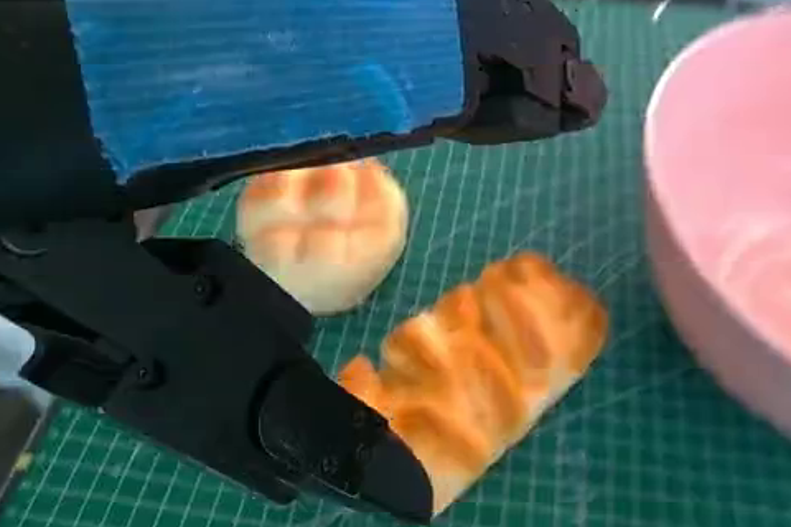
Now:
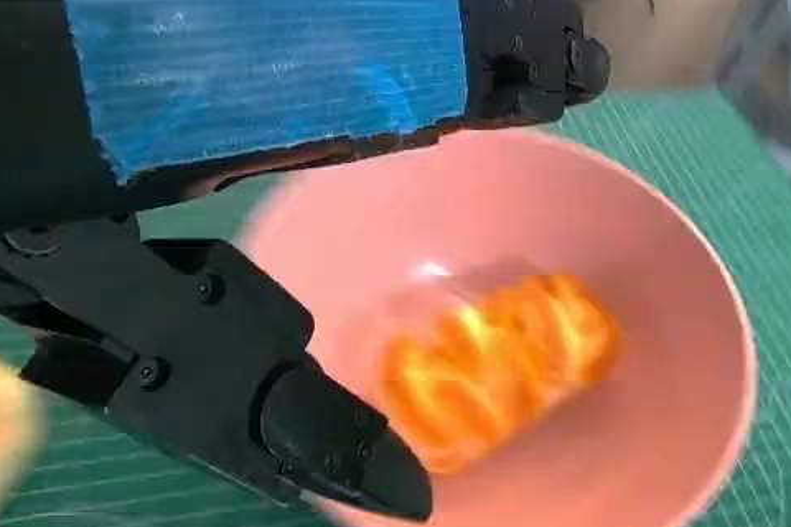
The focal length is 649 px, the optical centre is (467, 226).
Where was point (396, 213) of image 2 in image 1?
[753, 107]
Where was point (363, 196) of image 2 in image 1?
[727, 80]
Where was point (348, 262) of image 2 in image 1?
[697, 147]
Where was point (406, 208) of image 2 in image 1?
[764, 104]
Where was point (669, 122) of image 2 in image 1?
out of view
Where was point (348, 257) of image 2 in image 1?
[698, 142]
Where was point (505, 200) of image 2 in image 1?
out of view
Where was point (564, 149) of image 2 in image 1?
out of view
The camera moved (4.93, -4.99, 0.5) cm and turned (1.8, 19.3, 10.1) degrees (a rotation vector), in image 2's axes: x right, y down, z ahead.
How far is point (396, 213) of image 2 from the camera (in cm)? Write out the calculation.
In image 1: (753, 107)
Lens distortion: small
With the camera's turn undone = (753, 107) rotated by (-1.8, -19.3, -10.1) degrees = (497, 110)
Parallax in y = 110 - 213 = -103 px
Pixels from centre = 110 - 226 = -116 px
Depth = (focal length * move down - pixels from centre * move ahead) / parallax = (649 * (-4.99) - (-116) * 0.5) / (-103) = (-3238.51 - (-58)) / (-103) = -3180.51 / (-103) = 30.9 cm
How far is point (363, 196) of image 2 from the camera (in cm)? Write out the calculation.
In image 1: (727, 80)
Lens distortion: small
With the camera's turn undone = (727, 80) rotated by (-1.8, -19.3, -10.1) degrees = (471, 88)
Parallax in x = 471 - 363 = 108 px
Pixels from centre = 471 - 467 = 4 px
Depth = (focal length * move right - pixels from centre * move ahead) / parallax = (649 * 4.93 - 4 * 0.5) / 108 = (3199.57 - 2) / 108 = 3197.57 / 108 = 29.6 cm
